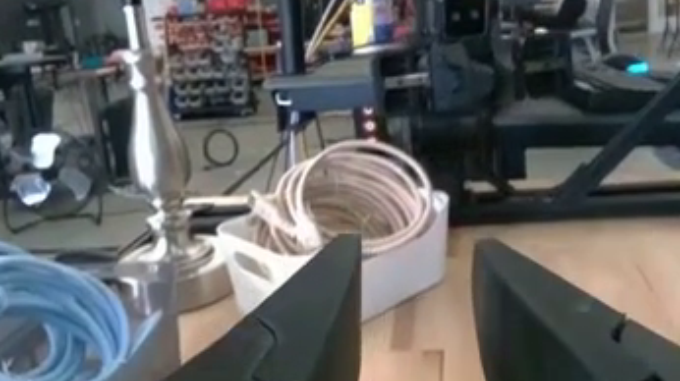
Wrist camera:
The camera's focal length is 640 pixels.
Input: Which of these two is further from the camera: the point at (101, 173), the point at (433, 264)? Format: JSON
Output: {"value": "point at (101, 173)"}
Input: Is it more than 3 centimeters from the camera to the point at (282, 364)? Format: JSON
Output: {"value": true}
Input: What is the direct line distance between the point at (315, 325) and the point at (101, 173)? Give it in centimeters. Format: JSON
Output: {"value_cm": 388.0}
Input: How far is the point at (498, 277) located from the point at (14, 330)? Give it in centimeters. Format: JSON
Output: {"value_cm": 45.8}
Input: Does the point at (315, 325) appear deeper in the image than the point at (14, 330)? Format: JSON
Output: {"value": false}
